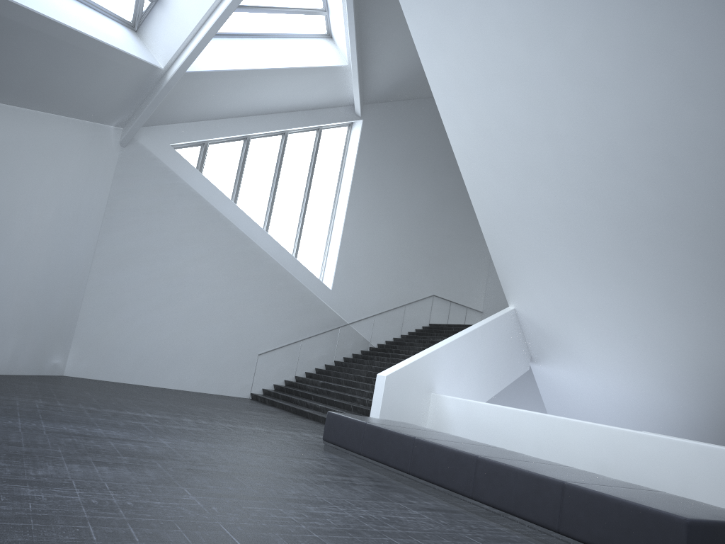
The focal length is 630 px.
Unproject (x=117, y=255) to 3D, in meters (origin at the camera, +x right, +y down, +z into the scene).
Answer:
(-5.93, -0.40, 15.17)

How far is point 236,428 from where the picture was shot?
1014 cm

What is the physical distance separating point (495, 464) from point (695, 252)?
6130mm

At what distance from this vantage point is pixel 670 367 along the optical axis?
12.9 meters

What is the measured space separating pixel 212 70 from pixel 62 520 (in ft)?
42.5

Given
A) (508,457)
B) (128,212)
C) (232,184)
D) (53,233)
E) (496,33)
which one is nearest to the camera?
(508,457)

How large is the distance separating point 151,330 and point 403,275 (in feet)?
32.0

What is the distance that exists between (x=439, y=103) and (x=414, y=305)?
10.7 m

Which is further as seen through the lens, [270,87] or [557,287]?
[270,87]

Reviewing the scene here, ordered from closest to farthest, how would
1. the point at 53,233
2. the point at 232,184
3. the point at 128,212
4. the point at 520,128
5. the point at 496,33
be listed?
the point at 496,33 < the point at 520,128 < the point at 53,233 < the point at 128,212 < the point at 232,184

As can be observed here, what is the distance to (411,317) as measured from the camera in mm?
23010

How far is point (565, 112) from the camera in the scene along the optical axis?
10.6 metres

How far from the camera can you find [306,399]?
1658 centimetres

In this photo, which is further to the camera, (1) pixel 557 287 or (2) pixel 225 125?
(2) pixel 225 125

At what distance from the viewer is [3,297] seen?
11648 mm

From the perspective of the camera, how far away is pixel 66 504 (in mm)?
4120

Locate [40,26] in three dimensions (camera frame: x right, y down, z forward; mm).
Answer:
(-5011, -3821, 9778)

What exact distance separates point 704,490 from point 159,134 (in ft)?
45.5

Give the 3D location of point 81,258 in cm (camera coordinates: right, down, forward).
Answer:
(-638, -30, 1423)

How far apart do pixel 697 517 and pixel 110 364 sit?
44.2 ft

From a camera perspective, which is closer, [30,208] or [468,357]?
[30,208]

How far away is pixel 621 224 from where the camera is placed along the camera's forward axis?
1128 centimetres

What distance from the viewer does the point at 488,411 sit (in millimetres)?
11975
